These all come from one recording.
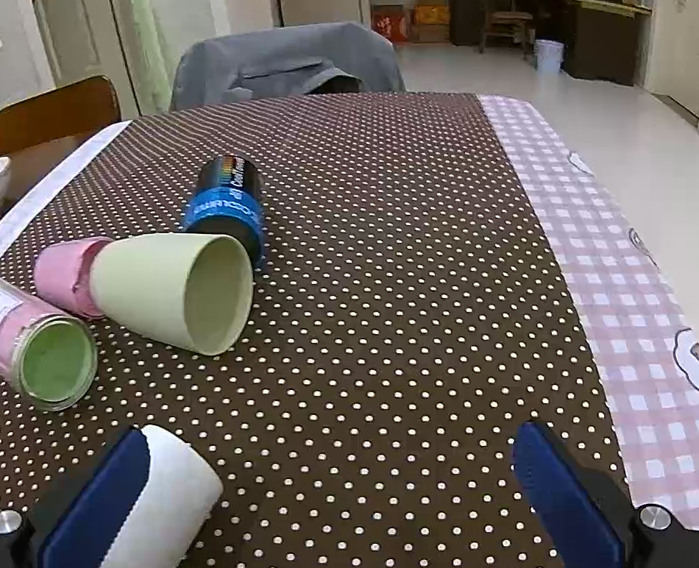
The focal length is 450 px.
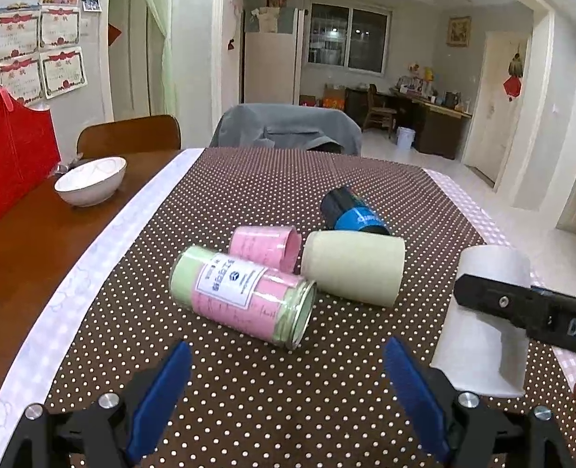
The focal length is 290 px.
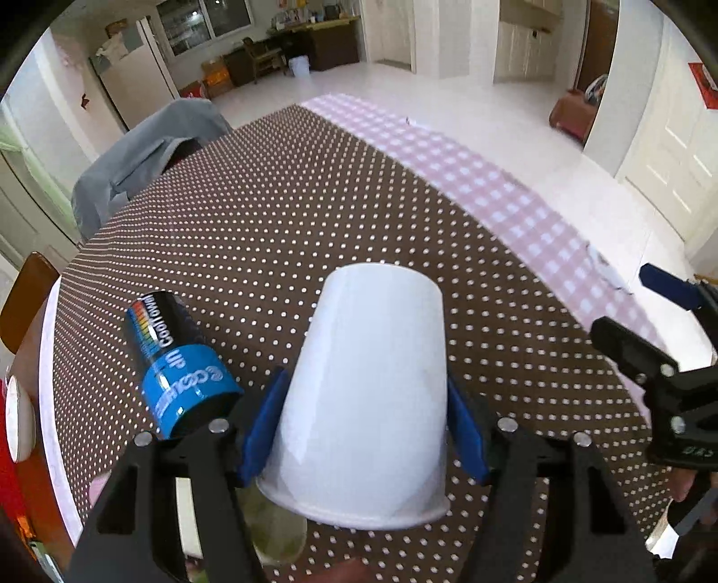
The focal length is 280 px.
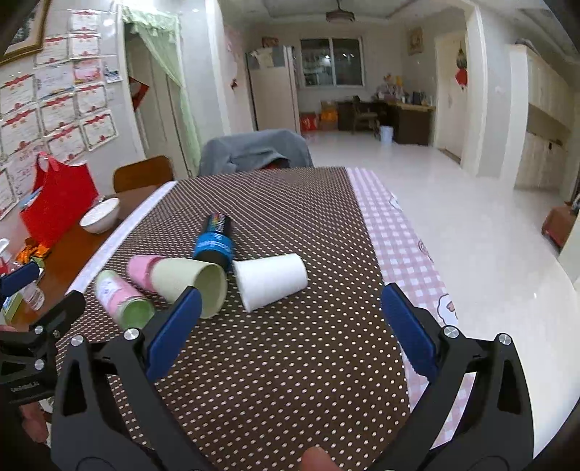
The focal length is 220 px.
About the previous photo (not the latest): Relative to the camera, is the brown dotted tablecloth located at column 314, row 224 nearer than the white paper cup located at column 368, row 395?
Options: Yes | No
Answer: No
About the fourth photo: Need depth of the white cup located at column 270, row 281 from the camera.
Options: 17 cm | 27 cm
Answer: 27 cm
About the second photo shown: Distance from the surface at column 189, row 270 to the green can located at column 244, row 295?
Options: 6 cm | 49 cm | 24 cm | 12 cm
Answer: 6 cm
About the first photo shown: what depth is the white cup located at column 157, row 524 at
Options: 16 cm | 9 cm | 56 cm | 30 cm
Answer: 16 cm
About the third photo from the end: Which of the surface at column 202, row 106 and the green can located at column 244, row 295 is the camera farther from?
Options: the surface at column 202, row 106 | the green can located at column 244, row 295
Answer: the surface at column 202, row 106
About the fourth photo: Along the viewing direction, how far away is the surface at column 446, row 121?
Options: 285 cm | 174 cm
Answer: 285 cm
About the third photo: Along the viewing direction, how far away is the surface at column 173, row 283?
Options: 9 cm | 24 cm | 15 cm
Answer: 24 cm
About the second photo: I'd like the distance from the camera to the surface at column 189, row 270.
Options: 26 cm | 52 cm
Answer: 26 cm
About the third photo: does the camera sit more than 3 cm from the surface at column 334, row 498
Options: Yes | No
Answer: Yes
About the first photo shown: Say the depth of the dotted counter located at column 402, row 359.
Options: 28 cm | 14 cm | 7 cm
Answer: 28 cm
